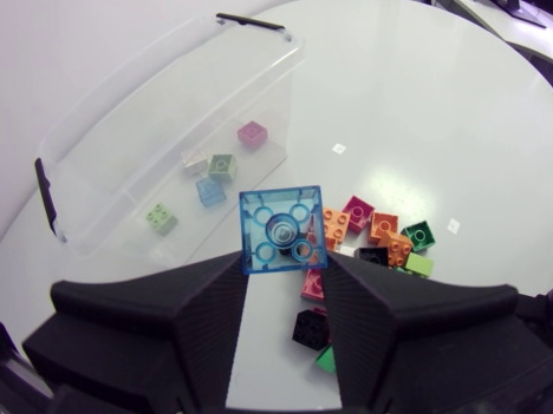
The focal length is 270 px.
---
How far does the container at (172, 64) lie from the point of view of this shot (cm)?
29.5
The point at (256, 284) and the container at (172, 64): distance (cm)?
29.7
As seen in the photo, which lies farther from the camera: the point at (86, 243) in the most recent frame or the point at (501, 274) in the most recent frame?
point at (501, 274) in the most recent frame
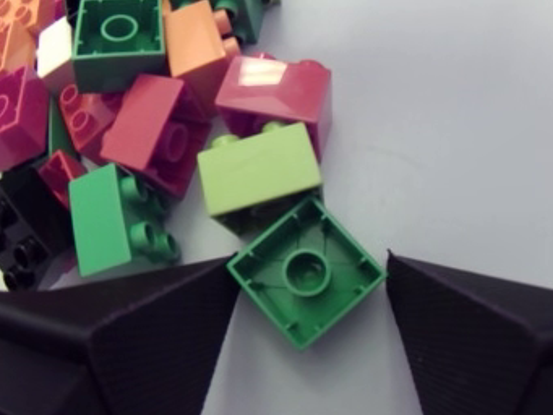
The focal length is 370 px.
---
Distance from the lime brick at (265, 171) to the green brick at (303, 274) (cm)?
3.0
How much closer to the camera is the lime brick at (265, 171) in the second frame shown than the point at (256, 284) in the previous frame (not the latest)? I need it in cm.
20.6
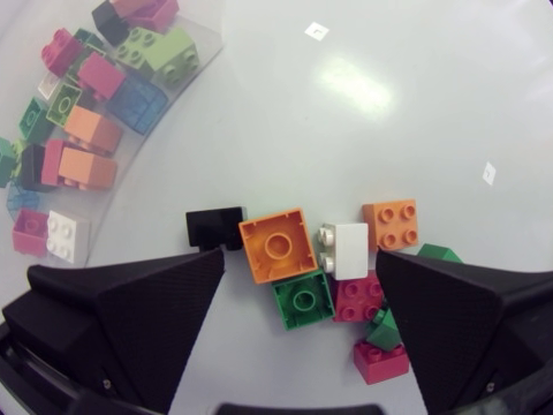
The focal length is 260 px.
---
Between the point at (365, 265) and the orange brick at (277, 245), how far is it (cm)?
5.3
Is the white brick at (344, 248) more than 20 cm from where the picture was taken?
no
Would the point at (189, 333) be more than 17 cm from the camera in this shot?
no
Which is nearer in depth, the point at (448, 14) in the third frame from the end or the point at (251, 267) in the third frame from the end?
point at (251, 267) in the third frame from the end
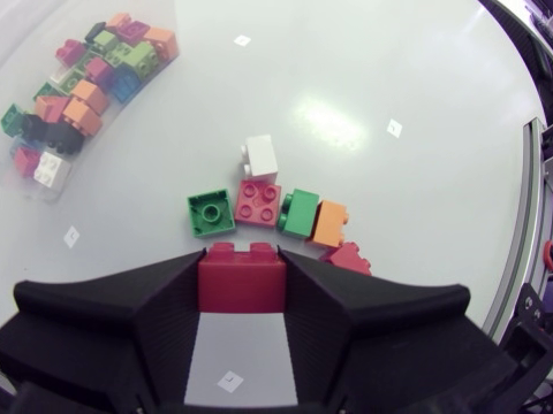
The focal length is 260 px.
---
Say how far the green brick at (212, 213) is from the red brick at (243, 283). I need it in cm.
11.5
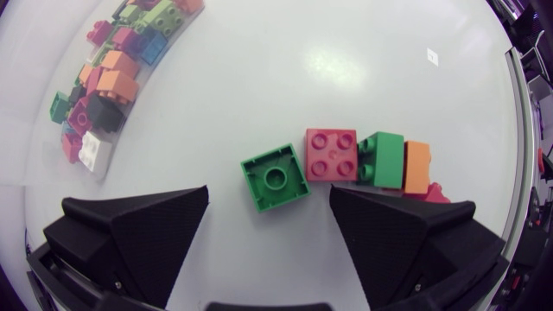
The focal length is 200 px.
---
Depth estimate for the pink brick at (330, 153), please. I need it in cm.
11.0
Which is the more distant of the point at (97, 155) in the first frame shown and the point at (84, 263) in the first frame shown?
point at (84, 263) in the first frame shown
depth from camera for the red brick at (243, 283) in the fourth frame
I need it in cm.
9.2
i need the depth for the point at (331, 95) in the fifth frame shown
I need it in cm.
13.8
